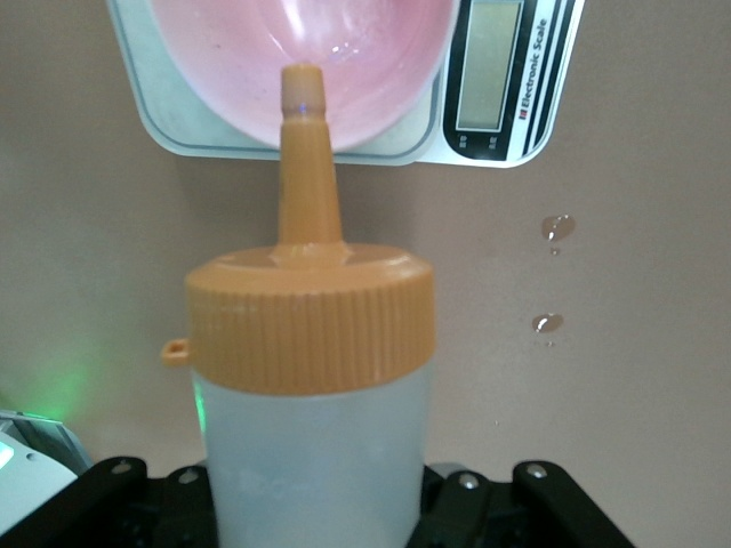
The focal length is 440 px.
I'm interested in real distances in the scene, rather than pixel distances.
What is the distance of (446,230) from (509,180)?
0.153 ft

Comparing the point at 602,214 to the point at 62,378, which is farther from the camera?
the point at 62,378

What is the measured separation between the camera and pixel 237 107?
12.1 cm

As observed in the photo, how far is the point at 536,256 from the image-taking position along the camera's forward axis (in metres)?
0.271

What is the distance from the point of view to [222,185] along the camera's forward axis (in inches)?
10.76

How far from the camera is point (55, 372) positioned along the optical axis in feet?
1.365

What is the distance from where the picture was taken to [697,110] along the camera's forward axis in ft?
0.695

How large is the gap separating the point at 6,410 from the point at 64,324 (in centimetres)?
19.2

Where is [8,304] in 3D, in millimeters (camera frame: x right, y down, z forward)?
(-303, 24, 368)

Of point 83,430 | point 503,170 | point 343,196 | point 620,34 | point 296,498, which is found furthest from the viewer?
point 83,430

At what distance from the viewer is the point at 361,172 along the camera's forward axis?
0.256 meters

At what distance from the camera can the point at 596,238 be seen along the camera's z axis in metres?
0.258

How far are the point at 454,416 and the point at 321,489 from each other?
31.1 centimetres

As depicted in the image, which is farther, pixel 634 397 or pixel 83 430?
pixel 83 430

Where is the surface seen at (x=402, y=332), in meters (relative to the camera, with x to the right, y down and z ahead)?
(0.021, 0.035, 0.269)

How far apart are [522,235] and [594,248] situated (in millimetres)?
43

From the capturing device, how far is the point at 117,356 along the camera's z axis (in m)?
0.388

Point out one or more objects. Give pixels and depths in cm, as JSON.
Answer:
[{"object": "pink cup", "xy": [229, 51], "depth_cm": 12.0}, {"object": "orange nozzle cap", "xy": [307, 325], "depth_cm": 6.6}, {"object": "steel scale", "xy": [504, 86], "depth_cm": 20.0}, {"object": "sauce bottle", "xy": [310, 445], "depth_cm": 7.1}]
